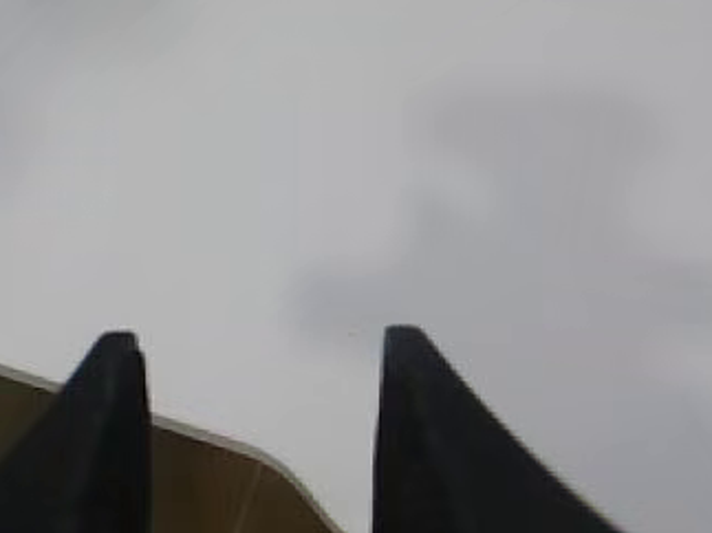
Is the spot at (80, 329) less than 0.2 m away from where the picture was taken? no
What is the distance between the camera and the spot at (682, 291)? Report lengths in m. Roughly 0.504 m from the viewpoint.
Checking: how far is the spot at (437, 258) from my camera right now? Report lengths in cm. The spot at (437, 258) sits about 50.7 cm away.
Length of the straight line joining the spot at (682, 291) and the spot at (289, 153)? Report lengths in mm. I get 192 mm.
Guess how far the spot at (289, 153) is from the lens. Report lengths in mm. Close to 533 mm.
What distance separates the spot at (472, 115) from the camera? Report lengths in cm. The spot at (472, 115) sits about 54.7 cm away.
